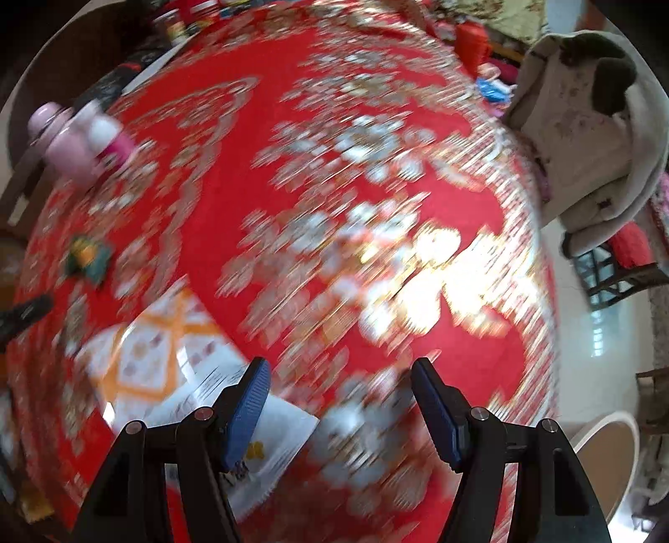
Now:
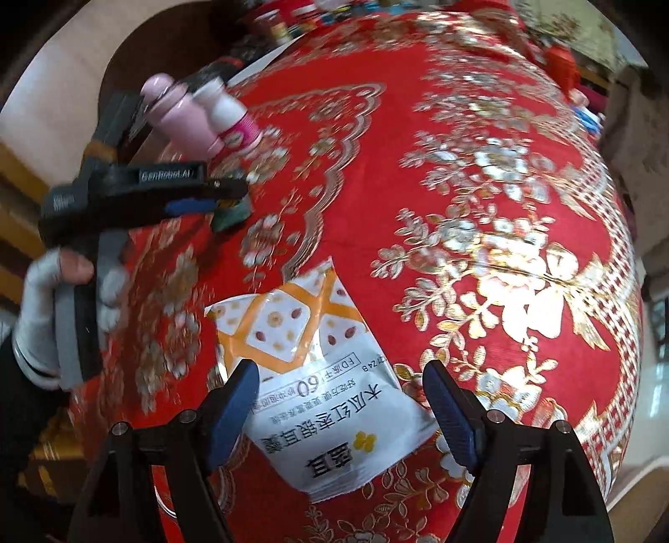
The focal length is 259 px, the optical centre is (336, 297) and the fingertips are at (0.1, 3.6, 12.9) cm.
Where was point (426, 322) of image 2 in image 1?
[279, 330]
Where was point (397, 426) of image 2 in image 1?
[278, 430]
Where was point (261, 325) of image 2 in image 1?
[128, 359]
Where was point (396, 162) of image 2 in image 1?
[248, 162]
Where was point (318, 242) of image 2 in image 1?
[177, 260]
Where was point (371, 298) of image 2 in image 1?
[225, 311]
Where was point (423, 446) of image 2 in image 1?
[300, 457]
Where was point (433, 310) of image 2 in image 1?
[284, 317]
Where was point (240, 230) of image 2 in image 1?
[112, 260]
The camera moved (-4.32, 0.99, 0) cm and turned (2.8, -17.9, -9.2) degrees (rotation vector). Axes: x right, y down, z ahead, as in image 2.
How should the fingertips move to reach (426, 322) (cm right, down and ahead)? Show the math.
In image 1: (279, 330)
Lens distortion: too large to triangulate
Depth: about 14.0 cm
Right of the camera: about 5.1 cm
Down from the camera: about 1.4 cm
From the fingertips = (right, down, depth) - fingertips = (5.1, 1.4, 14.0) - (0.1, 3.6, 12.9) = (5.0, -2.2, 1.1) cm
Would closing now pinch that exact spot? no
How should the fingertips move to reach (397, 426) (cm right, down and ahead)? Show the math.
In image 1: (278, 430)
Lens distortion: too large to triangulate
Depth: about 11.8 cm
Right of the camera: about 3.1 cm
Down from the camera: about 6.6 cm
From the fingertips = (right, down, depth) - fingertips = (3.1, 6.6, 11.8) - (0.1, 3.6, 12.9) = (3.0, 3.0, -1.1) cm
Would closing now pinch that exact spot? no
